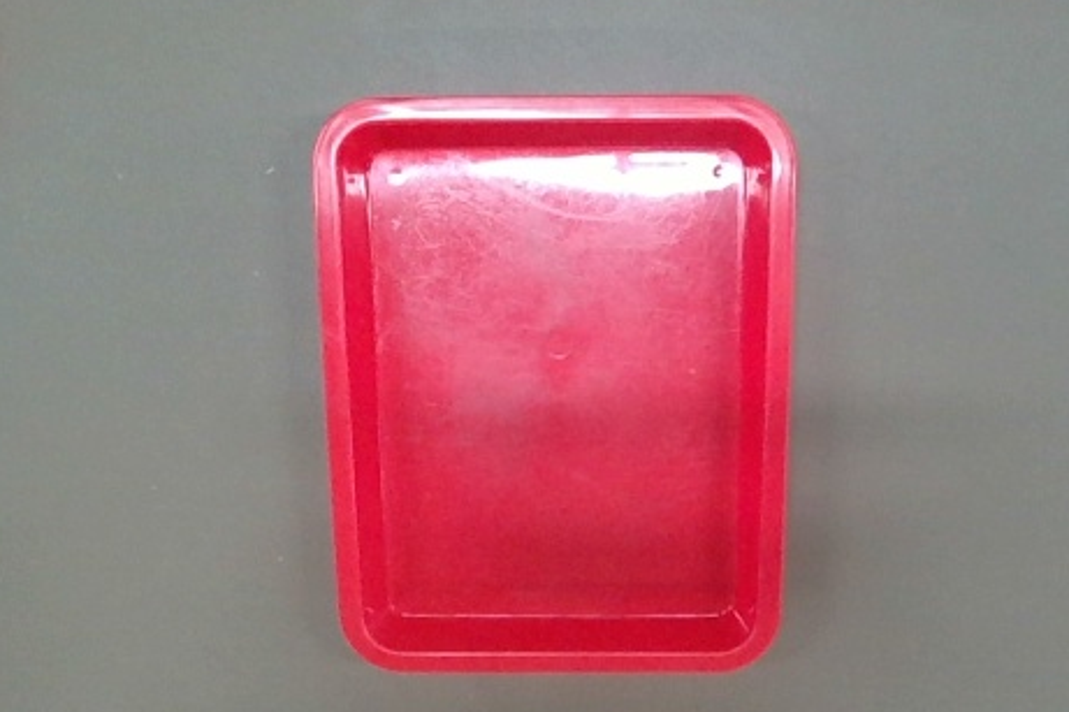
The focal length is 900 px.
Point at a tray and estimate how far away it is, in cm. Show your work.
Location: (553, 383)
Edge pixels: (555, 98), (555, 671)
Size in pixels = 671 - 98 = 573 px
Real size ≈ 33.2 cm
Distance from the camera = focal length * real size / size in pixels = 900 * 33.2 / 573 = 52.1 cm
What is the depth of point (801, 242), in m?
0.52
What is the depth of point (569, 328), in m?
0.53
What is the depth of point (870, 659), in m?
0.57
